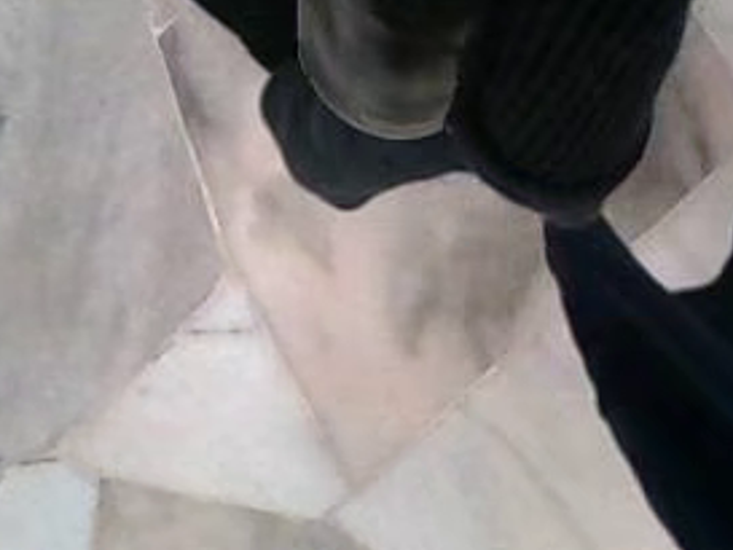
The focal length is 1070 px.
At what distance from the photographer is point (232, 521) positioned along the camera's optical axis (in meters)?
0.70

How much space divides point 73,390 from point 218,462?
0.10 meters

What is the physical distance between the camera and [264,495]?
69.8 centimetres

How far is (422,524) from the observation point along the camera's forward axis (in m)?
0.70

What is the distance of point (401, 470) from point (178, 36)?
0.992 ft

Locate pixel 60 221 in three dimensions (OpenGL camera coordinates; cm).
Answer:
(-18.0, 3.4, -64.7)

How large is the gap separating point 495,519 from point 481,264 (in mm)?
174

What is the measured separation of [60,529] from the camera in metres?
0.71

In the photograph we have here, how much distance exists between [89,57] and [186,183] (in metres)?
0.09

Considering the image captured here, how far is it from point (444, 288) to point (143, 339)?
0.609 ft

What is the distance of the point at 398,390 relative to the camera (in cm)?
67.4

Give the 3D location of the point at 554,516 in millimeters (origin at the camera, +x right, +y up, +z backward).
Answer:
(123, -156, -702)

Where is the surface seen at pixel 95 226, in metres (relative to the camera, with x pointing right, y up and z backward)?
(-0.160, 0.031, -0.647)

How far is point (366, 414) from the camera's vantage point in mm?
680

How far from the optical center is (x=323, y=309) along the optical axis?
66.0 centimetres

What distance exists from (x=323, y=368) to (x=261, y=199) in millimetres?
112

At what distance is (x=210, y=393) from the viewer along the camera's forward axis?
0.68m

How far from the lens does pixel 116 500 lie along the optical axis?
701mm
